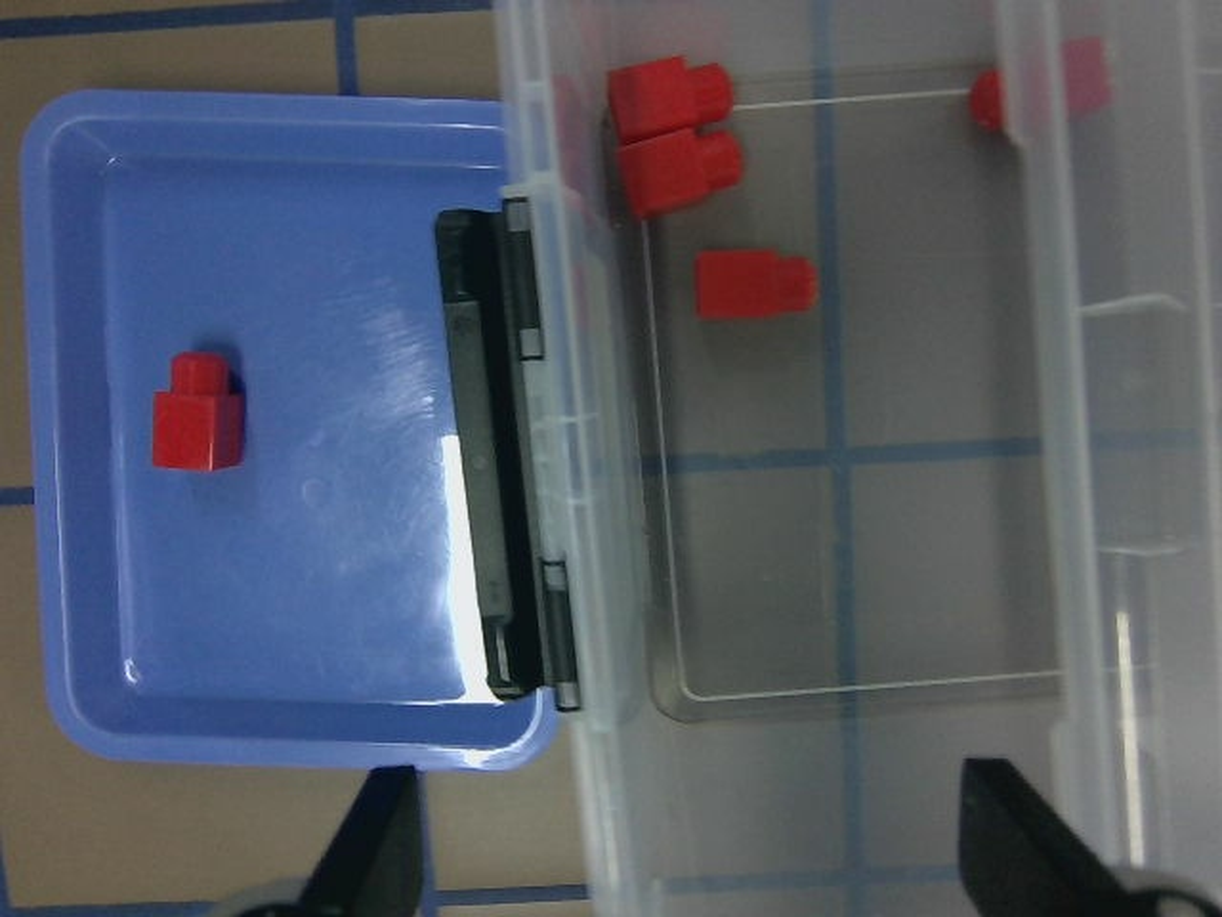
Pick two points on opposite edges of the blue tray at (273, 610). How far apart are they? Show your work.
Real size: about 33.3 cm
Edges: (269, 98), (302, 762)
Apparent size = sqrt((302 - 269)^2 + (762 - 98)^2) = 665 px
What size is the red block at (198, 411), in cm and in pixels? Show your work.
Real size: about 5.8 cm
Edges: (195, 471), (201, 354)
Apparent size = sqrt((201 - 195)^2 + (471 - 354)^2) = 117 px
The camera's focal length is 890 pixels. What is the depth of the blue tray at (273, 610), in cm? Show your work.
Depth = focal length * real size / apparent size = 890 * 33.3 / 665 = 44.6 cm
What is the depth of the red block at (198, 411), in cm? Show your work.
Depth = focal length * real size / apparent size = 890 * 5.8 / 117 = 44.1 cm
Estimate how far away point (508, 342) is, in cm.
30.9
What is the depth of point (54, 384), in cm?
43.0
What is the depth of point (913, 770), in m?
0.480
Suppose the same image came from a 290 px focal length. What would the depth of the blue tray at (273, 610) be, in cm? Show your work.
Depth = focal length * real size / apparent size = 290 * 33.3 / 665 = 14.5 cm
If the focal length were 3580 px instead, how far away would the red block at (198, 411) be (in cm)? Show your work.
Depth = focal length * real size / apparent size = 3580 * 5.8 / 117 = 177.5 cm
